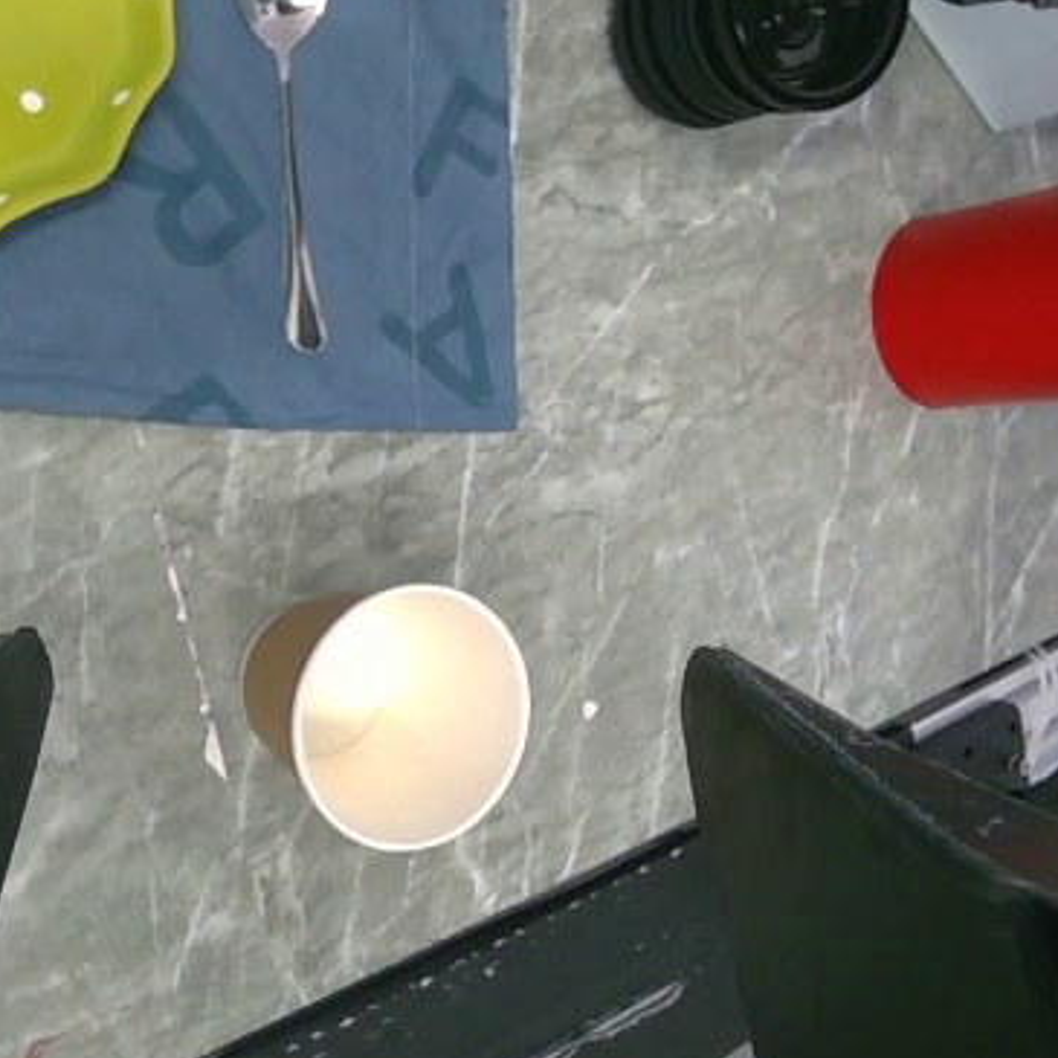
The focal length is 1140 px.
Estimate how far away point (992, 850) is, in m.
0.081
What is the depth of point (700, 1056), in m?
0.556
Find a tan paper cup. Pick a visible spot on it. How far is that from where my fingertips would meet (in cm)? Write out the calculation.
Where the fingertips would meet: at (359, 664), depth: about 14.9 cm
Tan paper cup: at (392, 697), depth: about 46.6 cm
Ahead = object depth - fingertip depth = 46.6 - 14.9 = 31.7 cm
Right of the fingertips: about 0.1 cm
Down from the fingertips: about 5.1 cm
Distance = sqrt(ahead^2 + right^2 + down^2) = sqrt(31.7^2 + 0.1^2 + 5.1^2) = 32.1 cm
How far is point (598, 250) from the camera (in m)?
0.516
